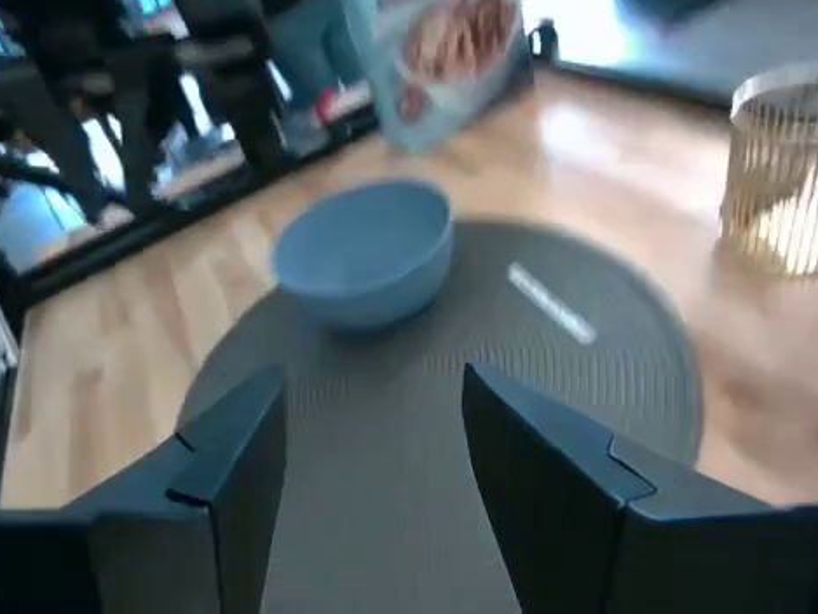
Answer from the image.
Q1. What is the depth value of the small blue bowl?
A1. 20.2 inches.

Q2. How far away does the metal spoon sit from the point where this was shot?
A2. 16.7 inches.

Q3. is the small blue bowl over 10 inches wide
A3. No.

